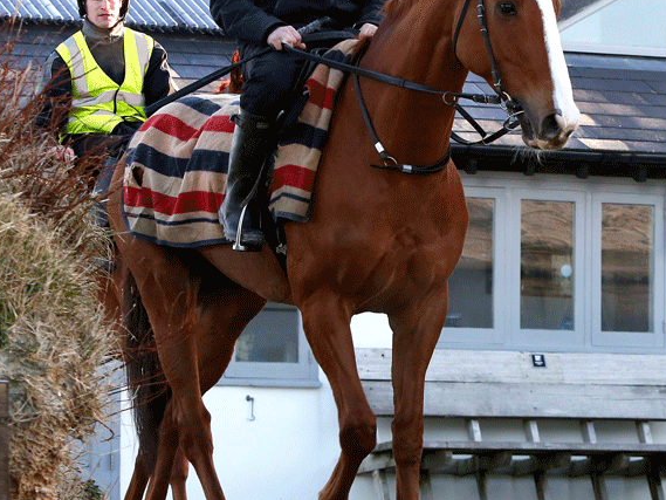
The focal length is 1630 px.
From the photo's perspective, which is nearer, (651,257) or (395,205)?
(395,205)

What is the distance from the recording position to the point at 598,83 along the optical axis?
15.6 meters

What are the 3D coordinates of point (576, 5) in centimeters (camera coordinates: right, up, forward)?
(240, 242, 1595)

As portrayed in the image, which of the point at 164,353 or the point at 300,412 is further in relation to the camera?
the point at 300,412

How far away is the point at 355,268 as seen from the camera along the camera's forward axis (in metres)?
6.36

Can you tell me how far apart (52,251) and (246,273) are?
114 inches

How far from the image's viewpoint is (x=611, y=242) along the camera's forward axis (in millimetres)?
14927

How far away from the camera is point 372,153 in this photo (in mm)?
6362

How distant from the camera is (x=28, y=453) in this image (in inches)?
151

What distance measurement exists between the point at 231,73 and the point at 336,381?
1699 mm

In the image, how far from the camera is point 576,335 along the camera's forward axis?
14866 mm

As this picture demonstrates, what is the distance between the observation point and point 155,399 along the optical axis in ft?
26.2

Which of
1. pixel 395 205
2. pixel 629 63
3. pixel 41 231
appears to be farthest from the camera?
pixel 629 63

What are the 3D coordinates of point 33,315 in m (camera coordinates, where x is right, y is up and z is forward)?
(-0.73, -0.16, 4.10)

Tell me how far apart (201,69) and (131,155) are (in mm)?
7614

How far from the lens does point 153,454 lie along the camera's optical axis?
805 cm

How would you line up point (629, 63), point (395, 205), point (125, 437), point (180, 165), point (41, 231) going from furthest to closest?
point (629, 63) > point (125, 437) > point (180, 165) > point (395, 205) > point (41, 231)

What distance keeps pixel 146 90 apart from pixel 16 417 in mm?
4779

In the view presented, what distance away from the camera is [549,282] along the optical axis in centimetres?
1484

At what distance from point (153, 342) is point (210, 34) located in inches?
336

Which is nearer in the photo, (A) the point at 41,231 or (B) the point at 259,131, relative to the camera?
(A) the point at 41,231

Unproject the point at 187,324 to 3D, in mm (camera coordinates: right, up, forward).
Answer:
(-668, -346, 7639)

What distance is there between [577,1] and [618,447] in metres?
4.71
